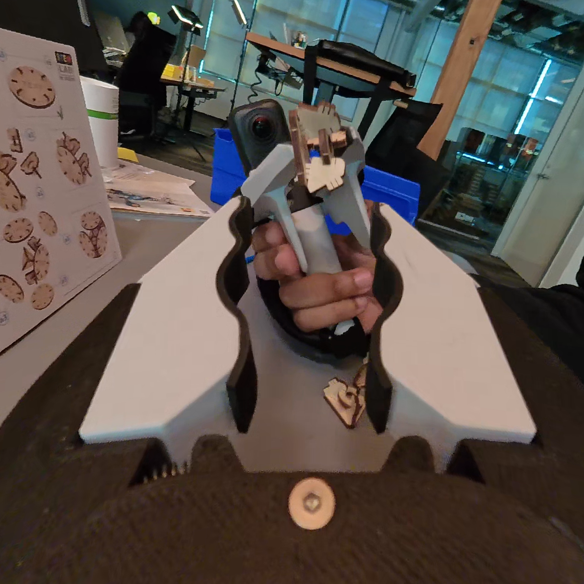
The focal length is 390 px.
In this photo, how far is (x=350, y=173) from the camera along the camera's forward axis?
7.53 inches

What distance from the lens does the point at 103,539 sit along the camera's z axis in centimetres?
5.3

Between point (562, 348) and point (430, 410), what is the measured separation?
0.323m

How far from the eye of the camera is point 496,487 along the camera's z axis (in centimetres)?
5.8

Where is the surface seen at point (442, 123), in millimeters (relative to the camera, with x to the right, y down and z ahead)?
(1095, -1228, 2579)

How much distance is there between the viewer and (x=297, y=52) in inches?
57.92

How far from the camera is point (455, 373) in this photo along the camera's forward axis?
0.073 metres

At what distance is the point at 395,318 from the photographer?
0.084 metres

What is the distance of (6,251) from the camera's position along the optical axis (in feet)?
0.746

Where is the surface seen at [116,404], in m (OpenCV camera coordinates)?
(-0.029, 0.018, 0.072)

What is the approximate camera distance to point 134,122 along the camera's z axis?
233.6 cm

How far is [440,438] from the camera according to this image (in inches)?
2.65

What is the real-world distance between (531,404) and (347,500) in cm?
3.7

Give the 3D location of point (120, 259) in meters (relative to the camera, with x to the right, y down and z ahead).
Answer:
(-0.146, -0.032, 0.344)
